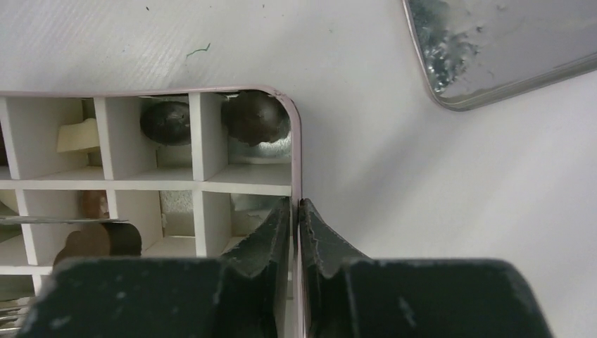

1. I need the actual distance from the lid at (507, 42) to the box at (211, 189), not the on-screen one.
20.1cm
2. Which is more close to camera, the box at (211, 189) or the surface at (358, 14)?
The box at (211, 189)
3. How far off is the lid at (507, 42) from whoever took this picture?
19.1cm
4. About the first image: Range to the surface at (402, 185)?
20.8cm
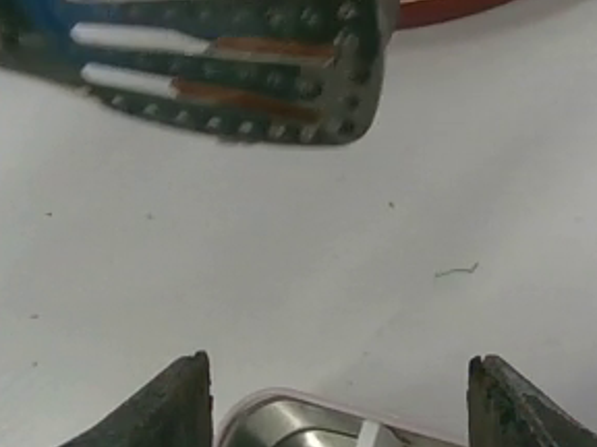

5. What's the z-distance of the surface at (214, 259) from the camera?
36.0cm
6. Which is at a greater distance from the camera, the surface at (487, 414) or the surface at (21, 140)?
The surface at (21, 140)
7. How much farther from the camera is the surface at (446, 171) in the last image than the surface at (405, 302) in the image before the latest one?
32.2cm
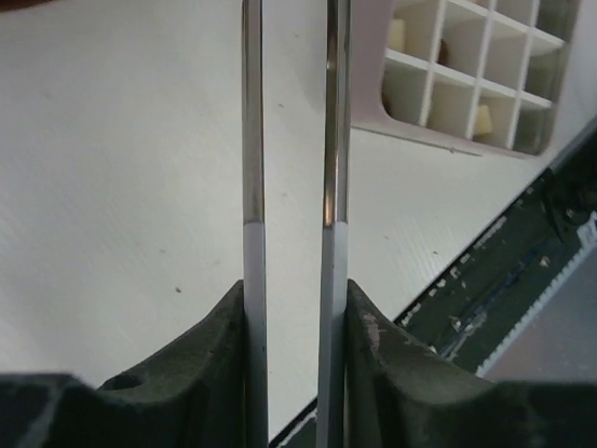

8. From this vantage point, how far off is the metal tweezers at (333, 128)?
11.3cm
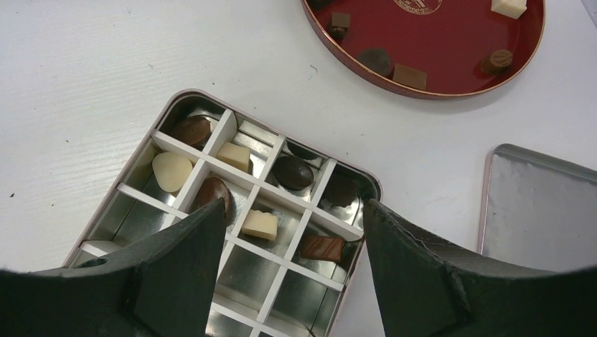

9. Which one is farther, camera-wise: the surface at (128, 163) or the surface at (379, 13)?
The surface at (379, 13)
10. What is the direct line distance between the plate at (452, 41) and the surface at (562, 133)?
16.6cm
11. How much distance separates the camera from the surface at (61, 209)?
25.3cm
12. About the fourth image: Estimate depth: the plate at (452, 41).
36.0cm
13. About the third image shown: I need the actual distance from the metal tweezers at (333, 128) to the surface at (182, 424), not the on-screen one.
8.1cm
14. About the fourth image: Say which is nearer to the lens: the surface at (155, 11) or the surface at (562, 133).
The surface at (155, 11)
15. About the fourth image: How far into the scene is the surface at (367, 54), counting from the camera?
31.4cm
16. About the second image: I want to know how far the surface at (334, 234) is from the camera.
35.2cm
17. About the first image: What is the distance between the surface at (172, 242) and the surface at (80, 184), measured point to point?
6.4cm
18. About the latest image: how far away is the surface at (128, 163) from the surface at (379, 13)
30.5cm
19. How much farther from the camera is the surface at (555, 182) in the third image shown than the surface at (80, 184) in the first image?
31.1cm
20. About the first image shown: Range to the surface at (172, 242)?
19.2cm
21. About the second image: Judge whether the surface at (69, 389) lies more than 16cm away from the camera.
Yep
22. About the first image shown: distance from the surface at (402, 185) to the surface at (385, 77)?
7.3cm
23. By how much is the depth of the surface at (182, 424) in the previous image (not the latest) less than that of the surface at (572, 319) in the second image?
26.5cm
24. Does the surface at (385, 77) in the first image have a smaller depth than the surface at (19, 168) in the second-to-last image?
Yep
